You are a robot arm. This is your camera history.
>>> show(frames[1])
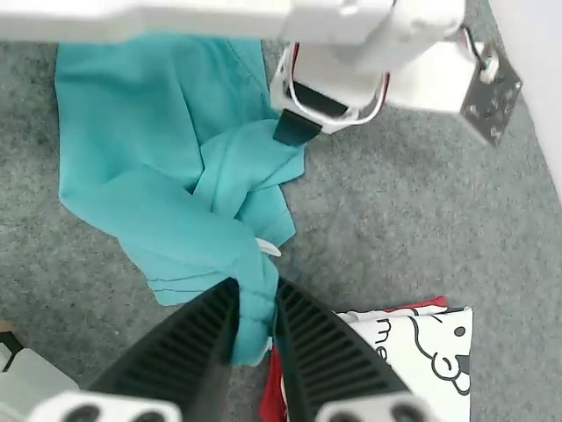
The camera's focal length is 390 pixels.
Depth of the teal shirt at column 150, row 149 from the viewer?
roughly 9.8 in
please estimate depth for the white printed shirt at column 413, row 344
roughly 12.5 in
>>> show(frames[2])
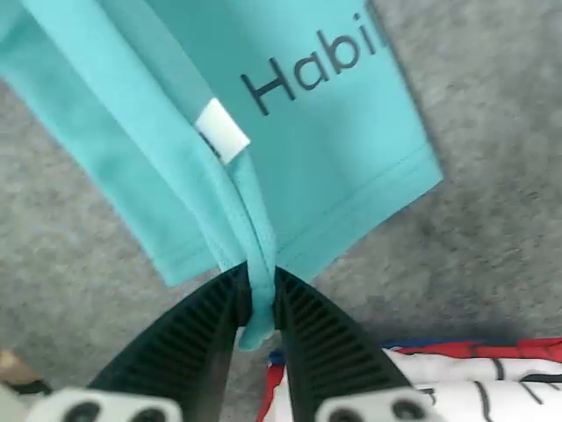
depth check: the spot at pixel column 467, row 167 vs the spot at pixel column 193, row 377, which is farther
the spot at pixel column 467, row 167
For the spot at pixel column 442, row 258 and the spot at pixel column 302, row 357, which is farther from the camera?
the spot at pixel column 442, row 258
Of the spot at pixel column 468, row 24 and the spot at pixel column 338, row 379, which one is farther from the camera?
the spot at pixel column 468, row 24
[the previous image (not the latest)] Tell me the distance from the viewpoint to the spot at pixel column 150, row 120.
roughly 10.2 in
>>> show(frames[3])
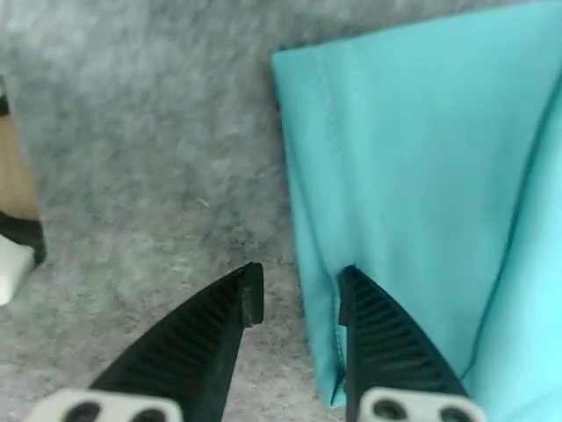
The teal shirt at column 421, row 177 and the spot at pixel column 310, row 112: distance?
roughly 1.4 in
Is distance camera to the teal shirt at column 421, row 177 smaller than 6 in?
yes
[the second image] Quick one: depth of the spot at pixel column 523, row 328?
roughly 9.8 in
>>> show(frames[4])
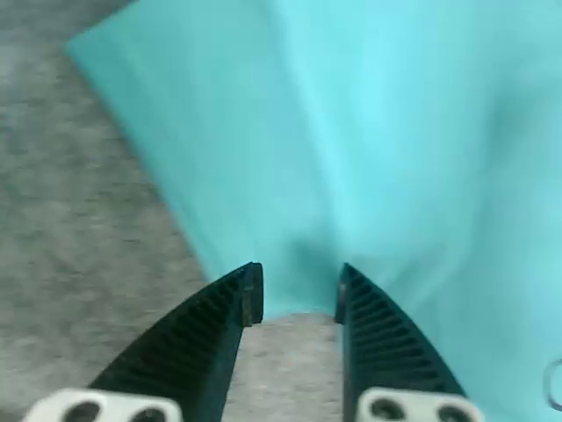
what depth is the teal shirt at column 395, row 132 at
roughly 5.4 in
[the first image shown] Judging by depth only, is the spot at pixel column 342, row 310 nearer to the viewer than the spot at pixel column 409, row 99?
no
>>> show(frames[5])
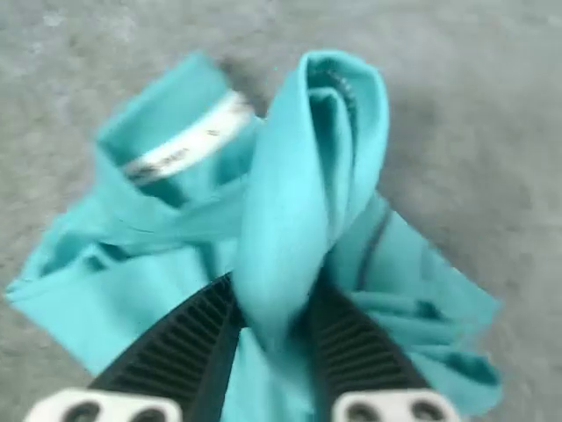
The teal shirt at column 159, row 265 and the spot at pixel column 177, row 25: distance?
roughly 4.0 in
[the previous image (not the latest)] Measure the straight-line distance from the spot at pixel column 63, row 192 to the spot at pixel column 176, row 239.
roughly 1.7 in
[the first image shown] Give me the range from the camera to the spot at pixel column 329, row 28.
roughly 5.0 in
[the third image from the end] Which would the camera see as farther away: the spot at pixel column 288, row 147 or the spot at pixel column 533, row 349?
the spot at pixel column 533, row 349
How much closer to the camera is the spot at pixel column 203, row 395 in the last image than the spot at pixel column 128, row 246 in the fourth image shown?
3.0 in
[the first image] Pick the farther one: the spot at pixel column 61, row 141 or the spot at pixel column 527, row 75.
the spot at pixel column 527, row 75
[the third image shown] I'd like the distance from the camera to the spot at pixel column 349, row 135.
roughly 4.0 in
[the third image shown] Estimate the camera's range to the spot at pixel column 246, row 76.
roughly 3.7 in
